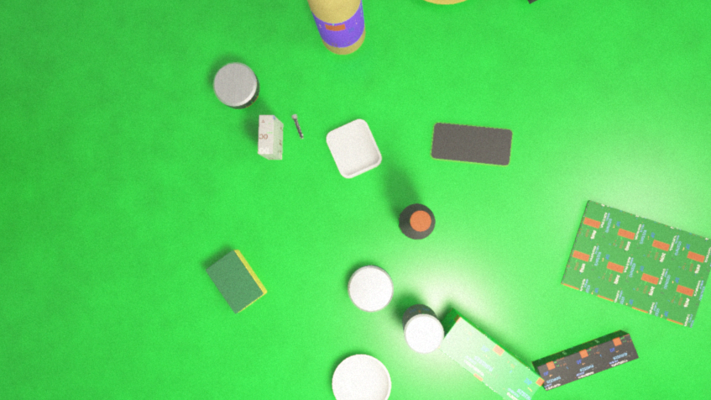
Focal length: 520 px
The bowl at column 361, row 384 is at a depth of 97.1 cm.
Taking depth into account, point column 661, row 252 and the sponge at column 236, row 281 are 78.2 cm apart.
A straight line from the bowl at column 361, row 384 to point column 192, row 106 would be 63.1 cm long.
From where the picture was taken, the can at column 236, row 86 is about 98.5 cm away.
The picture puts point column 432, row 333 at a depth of 85.2 cm.
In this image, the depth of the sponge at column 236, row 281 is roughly 96.6 cm.
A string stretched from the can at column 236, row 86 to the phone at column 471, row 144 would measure 45.9 cm.
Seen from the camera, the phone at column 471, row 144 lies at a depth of 97.7 cm.
